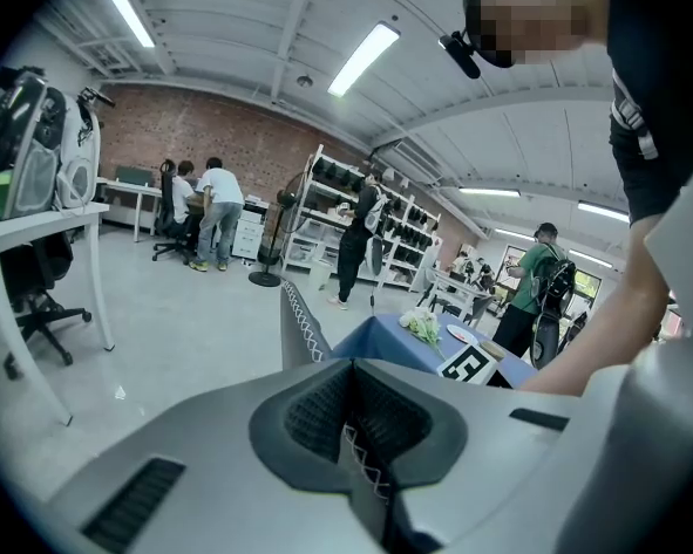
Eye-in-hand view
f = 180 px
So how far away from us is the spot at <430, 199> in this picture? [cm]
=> roughly 414.7 cm
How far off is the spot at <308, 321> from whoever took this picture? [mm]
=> roughly 169 mm
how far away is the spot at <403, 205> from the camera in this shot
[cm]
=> roughly 336.8 cm
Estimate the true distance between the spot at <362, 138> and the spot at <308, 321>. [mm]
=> roughly 4111 mm
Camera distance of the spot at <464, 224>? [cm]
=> roughly 502.1 cm
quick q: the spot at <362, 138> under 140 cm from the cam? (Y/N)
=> N
